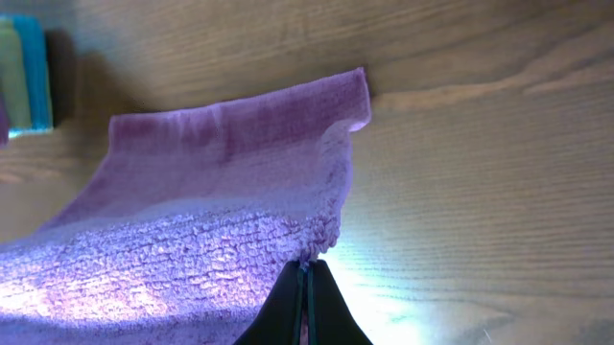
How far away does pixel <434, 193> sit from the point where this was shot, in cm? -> ~26.7 centimeters
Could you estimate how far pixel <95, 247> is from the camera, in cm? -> ~20.7 centimeters
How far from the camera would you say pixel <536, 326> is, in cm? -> ~24.9 centimeters
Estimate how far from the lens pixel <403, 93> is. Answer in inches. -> ~10.6 inches
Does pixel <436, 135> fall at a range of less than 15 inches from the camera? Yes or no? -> Yes
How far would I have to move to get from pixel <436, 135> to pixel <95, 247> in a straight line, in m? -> ~0.271 meters
